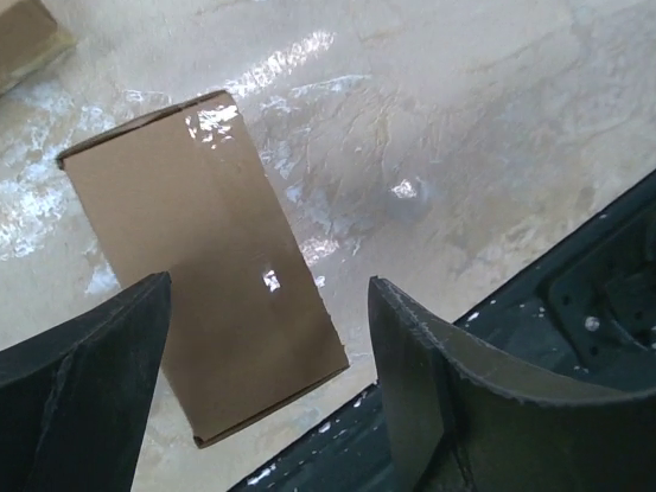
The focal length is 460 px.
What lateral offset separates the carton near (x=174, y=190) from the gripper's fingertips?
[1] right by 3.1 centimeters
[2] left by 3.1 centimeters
2
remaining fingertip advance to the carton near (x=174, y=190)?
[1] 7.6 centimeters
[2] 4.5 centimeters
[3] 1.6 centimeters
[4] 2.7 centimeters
4
